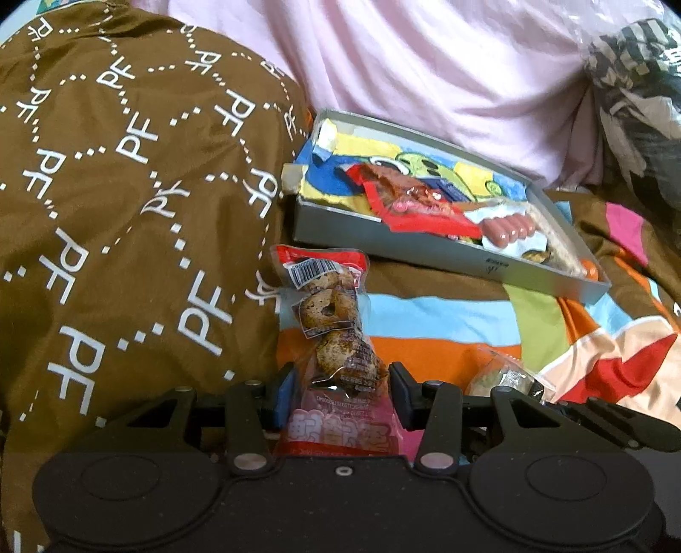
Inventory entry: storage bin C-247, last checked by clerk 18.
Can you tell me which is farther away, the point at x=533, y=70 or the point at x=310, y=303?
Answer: The point at x=533, y=70.
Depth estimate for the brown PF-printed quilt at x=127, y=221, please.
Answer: 13.9 centimeters.
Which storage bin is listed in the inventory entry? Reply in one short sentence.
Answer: The storage bin listed is C-247.
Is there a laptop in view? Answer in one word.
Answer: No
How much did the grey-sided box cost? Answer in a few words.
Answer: The photo can't tell me that.
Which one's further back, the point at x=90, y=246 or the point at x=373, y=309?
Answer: The point at x=373, y=309.
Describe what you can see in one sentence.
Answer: A black gripper is around a red and clear snack packet, with a grey-sided box of packaged food behind it on colourful fabric, next to a brown printed cloth and a pale pink one.
